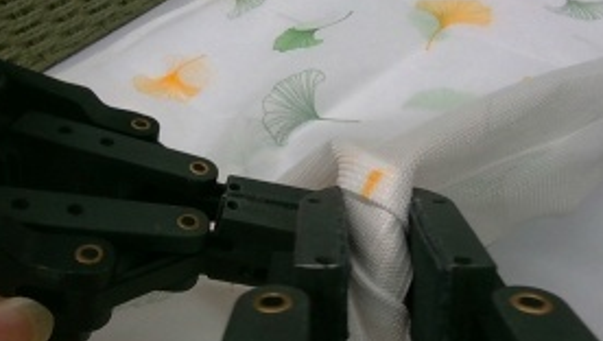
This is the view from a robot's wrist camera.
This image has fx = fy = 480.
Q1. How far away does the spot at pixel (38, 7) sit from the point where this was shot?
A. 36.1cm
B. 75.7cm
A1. A.

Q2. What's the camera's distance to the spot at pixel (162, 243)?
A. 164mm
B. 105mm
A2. B.

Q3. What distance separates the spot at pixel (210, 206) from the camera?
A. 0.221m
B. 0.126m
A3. B.

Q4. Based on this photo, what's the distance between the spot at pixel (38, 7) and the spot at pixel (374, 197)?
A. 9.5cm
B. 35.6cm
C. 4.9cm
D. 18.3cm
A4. B.

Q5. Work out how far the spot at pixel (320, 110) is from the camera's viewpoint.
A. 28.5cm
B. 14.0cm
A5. A.

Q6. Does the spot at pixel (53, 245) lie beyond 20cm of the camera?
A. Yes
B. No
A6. B.

